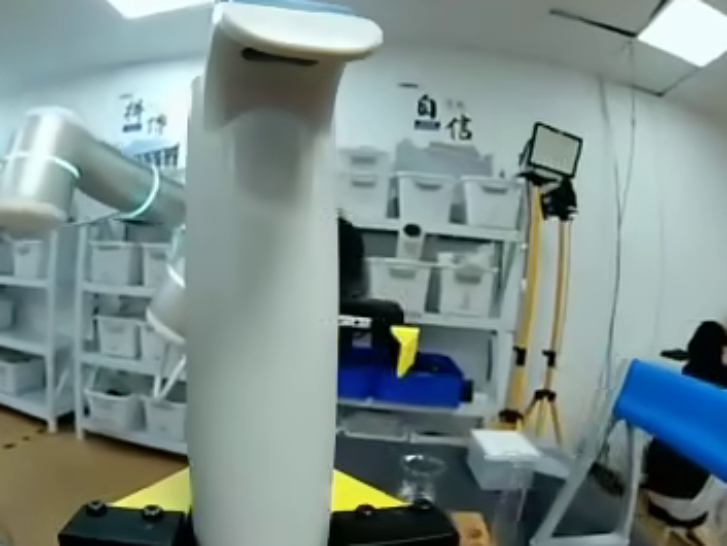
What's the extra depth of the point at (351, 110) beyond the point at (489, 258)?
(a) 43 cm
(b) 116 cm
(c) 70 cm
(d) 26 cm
(c) 70 cm
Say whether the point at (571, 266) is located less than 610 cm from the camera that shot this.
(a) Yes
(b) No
(a) Yes
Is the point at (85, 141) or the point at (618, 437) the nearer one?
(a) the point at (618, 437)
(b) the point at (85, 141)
(b) the point at (85, 141)
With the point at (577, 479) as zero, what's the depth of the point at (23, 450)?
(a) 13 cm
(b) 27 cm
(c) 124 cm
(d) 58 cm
(c) 124 cm
